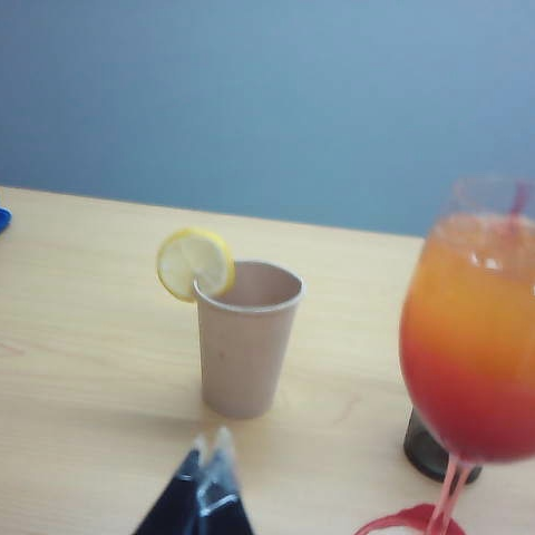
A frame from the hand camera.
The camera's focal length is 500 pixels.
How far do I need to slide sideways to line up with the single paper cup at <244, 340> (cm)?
0.2 cm right

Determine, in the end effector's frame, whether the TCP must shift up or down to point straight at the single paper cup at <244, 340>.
down

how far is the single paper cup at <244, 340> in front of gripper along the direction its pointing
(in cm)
18.8 cm

